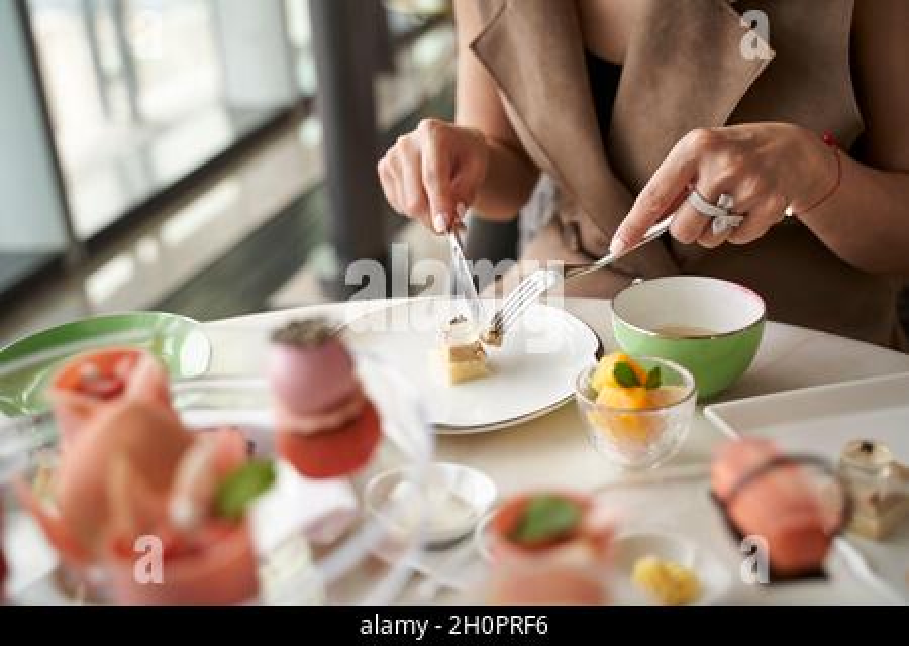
**Question:** From where this photo was taken, how far away is the green bowl at (693, 326)? Round it.
**Answer:** 1.17 metres

**Question:** The spot at pixel (277, 426) or the silver fork: which one is farther away from the camera?
**Answer:** The silver fork

**Question:** How far back from the lens is the spot at pixel (49, 552)? Round it.
**Answer:** 0.78 metres

**Question:** the camera and the white ceramic plate at (512, 366) less than 1.7 metres apart? Return a boolean.
**Answer:** True

